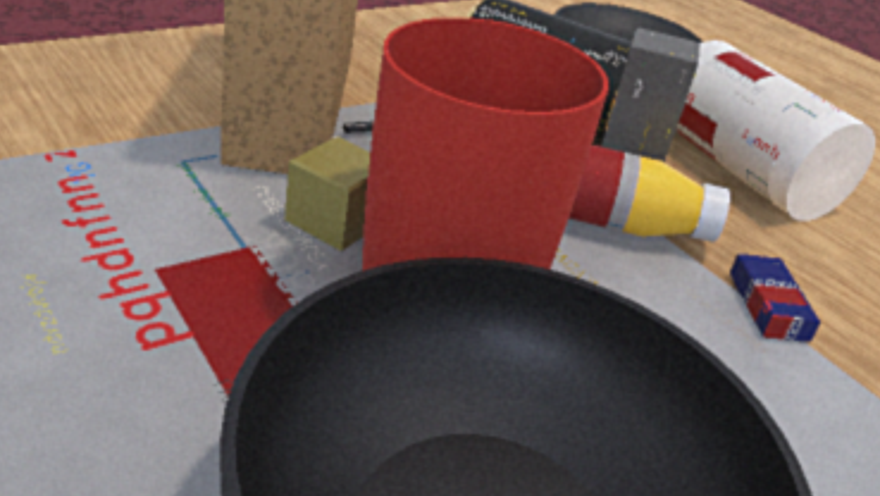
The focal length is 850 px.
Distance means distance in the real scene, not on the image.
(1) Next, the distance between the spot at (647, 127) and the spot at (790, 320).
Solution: About 13.5 cm
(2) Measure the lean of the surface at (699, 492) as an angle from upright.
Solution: About 43 deg
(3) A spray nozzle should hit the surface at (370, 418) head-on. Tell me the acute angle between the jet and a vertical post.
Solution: About 32 deg
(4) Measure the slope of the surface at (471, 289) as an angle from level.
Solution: About 82 deg
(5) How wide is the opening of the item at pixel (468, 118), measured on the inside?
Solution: About 8.9 cm
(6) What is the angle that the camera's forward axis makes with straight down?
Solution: About 55 deg
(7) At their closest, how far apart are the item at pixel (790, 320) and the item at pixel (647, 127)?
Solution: About 7.0 cm
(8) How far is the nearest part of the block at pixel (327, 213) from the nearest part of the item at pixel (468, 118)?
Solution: About 0.7 cm
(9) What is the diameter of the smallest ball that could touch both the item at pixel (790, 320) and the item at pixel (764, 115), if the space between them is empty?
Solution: About 5.8 cm
